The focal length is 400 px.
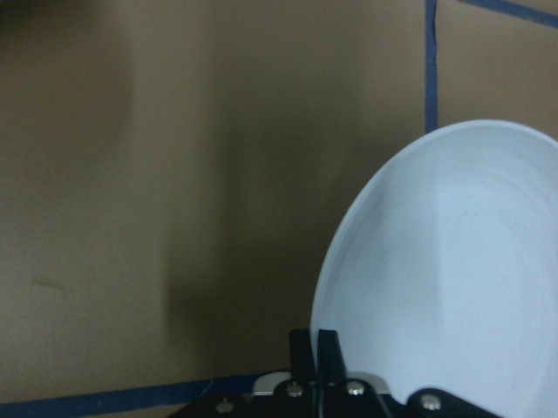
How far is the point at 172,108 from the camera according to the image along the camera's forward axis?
0.201 m

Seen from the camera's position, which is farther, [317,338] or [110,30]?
[110,30]

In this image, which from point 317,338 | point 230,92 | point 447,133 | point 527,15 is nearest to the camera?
point 317,338

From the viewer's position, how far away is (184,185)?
20.2 cm

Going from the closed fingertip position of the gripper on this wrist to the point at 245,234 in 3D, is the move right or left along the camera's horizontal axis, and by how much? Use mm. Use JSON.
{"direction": "left", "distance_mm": 31}

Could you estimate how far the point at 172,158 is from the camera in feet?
0.657

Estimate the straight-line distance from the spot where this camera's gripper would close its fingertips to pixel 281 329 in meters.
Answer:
0.058

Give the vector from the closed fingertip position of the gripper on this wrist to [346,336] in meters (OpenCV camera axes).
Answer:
(0.018, 0.001, 0.026)

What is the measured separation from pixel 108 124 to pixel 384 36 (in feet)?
0.554

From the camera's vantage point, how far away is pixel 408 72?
0.252 metres

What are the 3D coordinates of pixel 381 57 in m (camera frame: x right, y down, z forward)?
(0.061, -0.093, 0.245)

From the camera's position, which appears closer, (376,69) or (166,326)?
(166,326)

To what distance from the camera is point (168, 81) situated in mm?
201

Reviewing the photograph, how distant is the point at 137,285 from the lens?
0.631ft

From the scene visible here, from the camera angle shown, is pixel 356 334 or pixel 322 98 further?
pixel 322 98

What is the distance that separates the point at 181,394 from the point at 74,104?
14.7 cm

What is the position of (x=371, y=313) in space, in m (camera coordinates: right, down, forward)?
(0.043, 0.049, 0.192)

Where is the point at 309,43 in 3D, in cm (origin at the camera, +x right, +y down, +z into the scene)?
(1.6, -9.4, 22.9)

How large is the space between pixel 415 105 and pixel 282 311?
0.150 meters

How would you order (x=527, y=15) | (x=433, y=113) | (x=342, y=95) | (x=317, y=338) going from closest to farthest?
(x=317, y=338)
(x=342, y=95)
(x=433, y=113)
(x=527, y=15)

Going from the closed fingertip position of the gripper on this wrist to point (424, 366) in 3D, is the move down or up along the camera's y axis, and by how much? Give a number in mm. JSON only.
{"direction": "down", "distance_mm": 21}

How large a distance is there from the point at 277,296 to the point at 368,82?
0.136m

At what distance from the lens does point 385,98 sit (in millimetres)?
245

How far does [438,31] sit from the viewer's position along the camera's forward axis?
0.857 ft

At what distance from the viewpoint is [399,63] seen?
9.84 inches

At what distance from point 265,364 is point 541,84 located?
10.82 inches

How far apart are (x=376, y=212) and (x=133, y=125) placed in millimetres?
122
